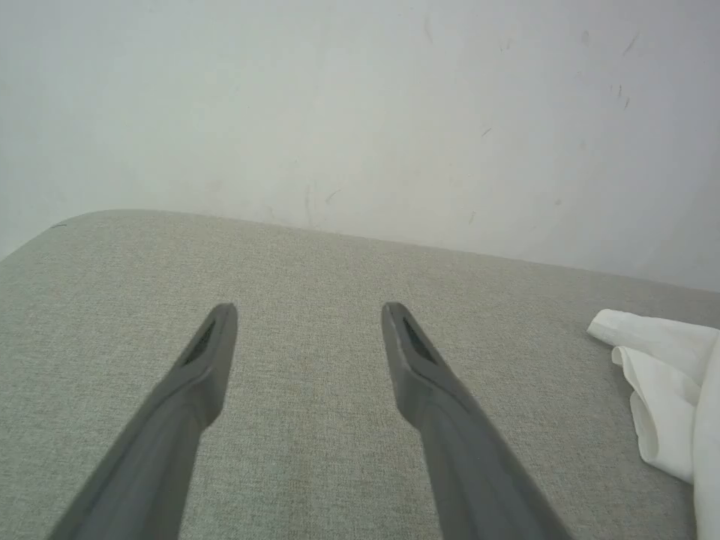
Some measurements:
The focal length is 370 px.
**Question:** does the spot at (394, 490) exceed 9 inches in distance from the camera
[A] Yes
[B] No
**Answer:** [B] No

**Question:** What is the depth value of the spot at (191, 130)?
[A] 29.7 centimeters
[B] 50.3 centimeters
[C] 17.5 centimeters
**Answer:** [B] 50.3 centimeters

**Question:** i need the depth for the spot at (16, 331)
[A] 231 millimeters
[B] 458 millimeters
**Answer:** [A] 231 millimeters

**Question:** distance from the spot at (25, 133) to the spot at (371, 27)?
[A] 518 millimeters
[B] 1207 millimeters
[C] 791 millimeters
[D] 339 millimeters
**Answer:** [A] 518 millimeters

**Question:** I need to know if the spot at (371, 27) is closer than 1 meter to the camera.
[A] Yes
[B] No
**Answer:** [A] Yes

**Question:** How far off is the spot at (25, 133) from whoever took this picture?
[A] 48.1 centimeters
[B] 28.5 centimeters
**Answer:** [A] 48.1 centimeters

